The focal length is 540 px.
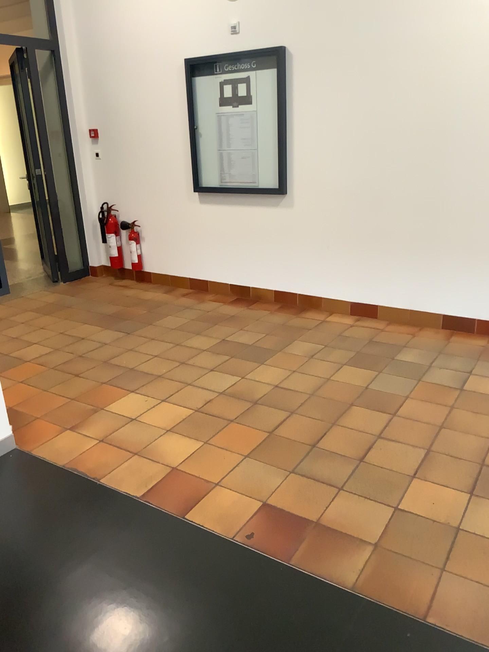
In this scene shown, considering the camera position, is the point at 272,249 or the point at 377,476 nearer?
the point at 377,476

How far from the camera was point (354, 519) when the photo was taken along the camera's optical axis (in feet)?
7.20

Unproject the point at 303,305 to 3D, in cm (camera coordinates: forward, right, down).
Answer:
(479, 53, -12)

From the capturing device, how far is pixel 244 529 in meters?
2.17

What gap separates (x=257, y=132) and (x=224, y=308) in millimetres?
1525

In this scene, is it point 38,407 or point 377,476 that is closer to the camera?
point 377,476

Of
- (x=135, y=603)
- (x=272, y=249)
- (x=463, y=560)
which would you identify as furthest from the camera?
(x=272, y=249)

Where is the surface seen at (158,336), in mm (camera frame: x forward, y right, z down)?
(4234, -668, 136)

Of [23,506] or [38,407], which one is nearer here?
[23,506]

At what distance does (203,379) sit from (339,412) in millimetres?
931

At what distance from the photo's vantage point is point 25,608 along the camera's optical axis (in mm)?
1840

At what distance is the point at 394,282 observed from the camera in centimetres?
436

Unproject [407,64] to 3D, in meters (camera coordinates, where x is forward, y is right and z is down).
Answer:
(3.80, 1.15, -1.79)

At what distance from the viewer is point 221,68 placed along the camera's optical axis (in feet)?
15.0

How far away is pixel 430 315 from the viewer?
4367 mm

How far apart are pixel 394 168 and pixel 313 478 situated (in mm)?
2579

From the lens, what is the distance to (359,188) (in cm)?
426

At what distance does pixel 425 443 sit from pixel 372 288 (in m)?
1.98

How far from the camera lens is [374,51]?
12.8 ft

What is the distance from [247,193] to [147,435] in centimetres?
266

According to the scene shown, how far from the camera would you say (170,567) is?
1982mm

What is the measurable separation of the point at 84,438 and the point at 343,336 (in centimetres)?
211

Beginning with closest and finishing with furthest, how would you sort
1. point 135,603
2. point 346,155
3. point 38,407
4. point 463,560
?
point 135,603, point 463,560, point 38,407, point 346,155
